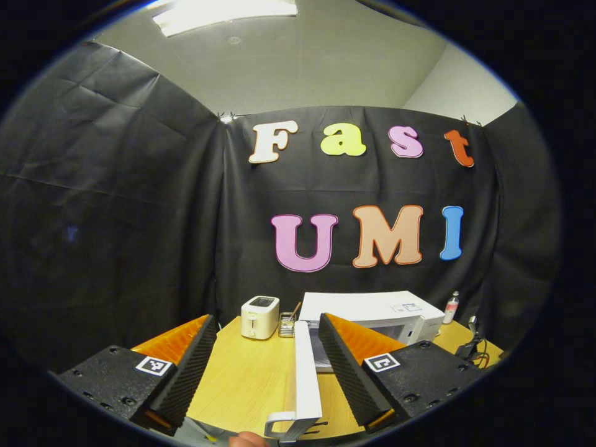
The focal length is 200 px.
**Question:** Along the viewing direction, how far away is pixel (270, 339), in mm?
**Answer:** 663 mm.

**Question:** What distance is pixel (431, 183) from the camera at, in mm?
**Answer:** 865 mm.

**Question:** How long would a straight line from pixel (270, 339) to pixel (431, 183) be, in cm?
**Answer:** 113.0 cm.

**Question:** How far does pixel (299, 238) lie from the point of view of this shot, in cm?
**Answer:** 92.3 cm.

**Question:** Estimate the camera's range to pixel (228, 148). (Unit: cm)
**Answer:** 103.9 cm.

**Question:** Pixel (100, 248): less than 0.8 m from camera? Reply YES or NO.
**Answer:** YES.

